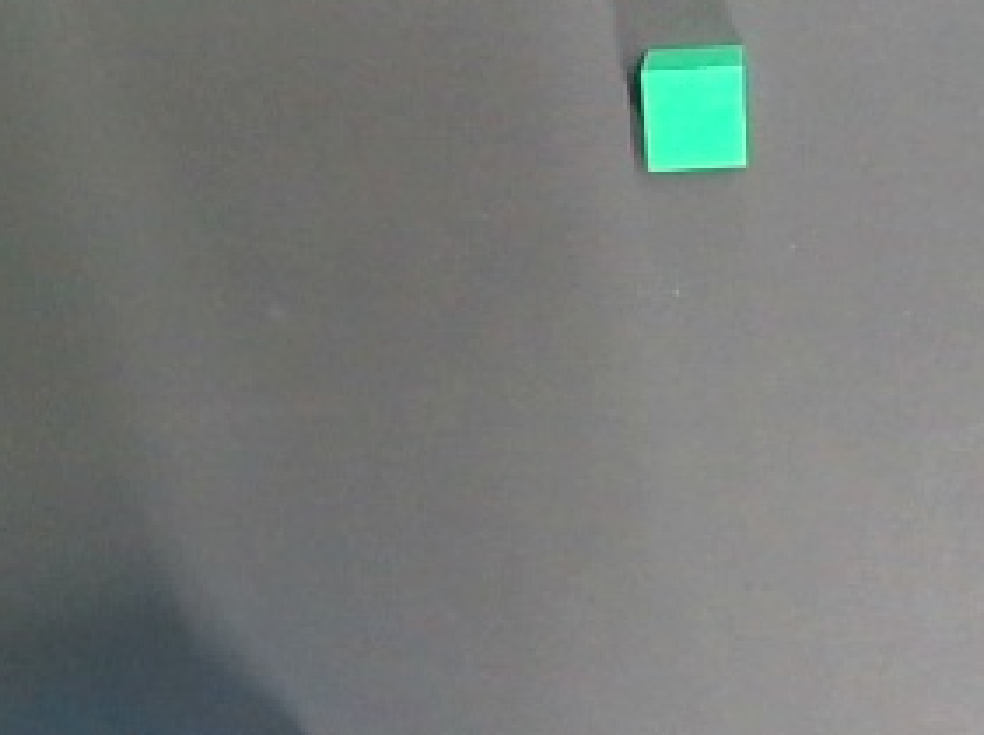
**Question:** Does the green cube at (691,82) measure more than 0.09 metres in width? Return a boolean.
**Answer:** False

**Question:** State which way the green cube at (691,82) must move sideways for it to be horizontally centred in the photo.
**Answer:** left

